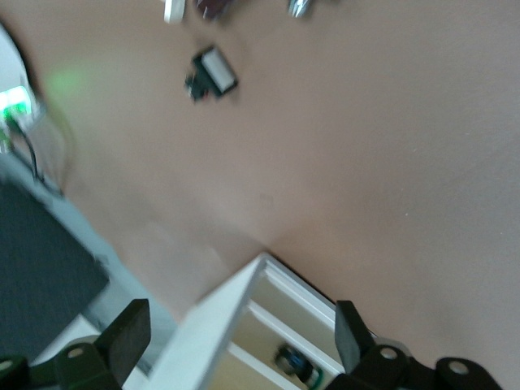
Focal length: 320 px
<question>what sideways move puts the gripper in line with the small black switch at pixel (213, 75)?
[A] 4.3 centimetres to the right
[B] 4.3 centimetres to the left</question>
<answer>[B] 4.3 centimetres to the left</answer>
<question>Sideways, where's the small black-and-blue button at pixel (296, 366) compared to the fingertips?
[A] 6.3 centimetres to the left
[B] 6.3 centimetres to the right</question>
<answer>[B] 6.3 centimetres to the right</answer>
<question>From the fingertips, how far forward (along the gripper axis) is the small black switch at pixel (213, 75)?
[A] 18.8 centimetres
[B] 12.4 centimetres</question>
<answer>[A] 18.8 centimetres</answer>
<question>Would a 10 centimetres advance of the TCP along its approach vector fall short of the small black-and-blue button at pixel (296, 366)?
[A] Yes
[B] No</question>
<answer>[A] Yes</answer>
